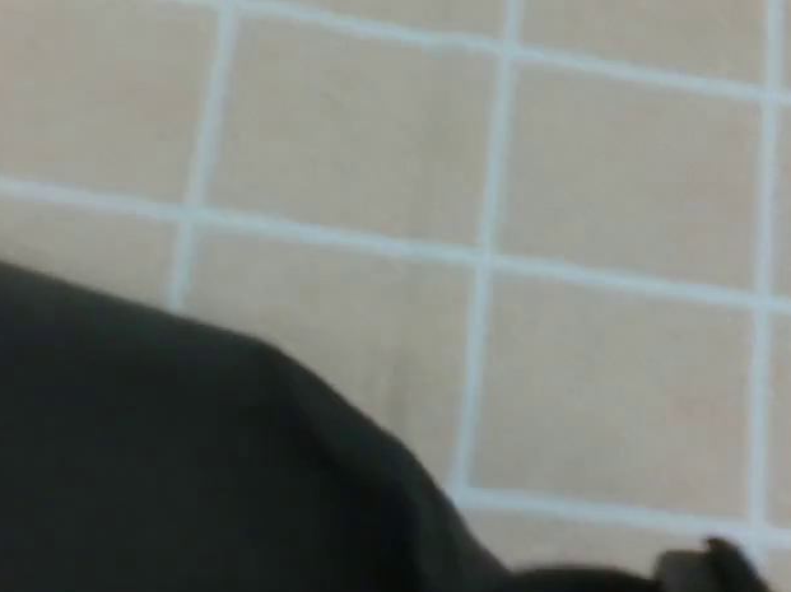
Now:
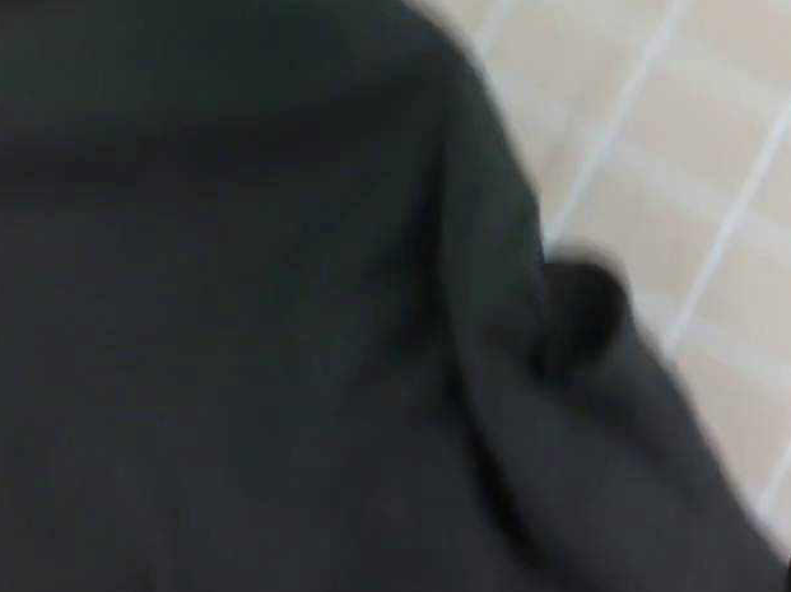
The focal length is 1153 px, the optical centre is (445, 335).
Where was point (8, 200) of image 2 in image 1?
out of view
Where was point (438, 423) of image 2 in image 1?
out of view
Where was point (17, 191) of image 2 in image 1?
out of view
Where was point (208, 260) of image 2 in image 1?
out of view
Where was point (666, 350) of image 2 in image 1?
out of view
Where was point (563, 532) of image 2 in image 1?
out of view
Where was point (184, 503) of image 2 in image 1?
out of view
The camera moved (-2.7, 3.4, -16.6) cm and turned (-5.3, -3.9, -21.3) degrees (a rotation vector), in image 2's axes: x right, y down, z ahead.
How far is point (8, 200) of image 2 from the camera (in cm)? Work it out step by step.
Match in image 1: out of view, so can't triangulate
Depth by eye ≈ 31.4 cm
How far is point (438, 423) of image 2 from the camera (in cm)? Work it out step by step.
Match in image 1: out of view, so can't triangulate
Depth by eye ≈ 32.7 cm
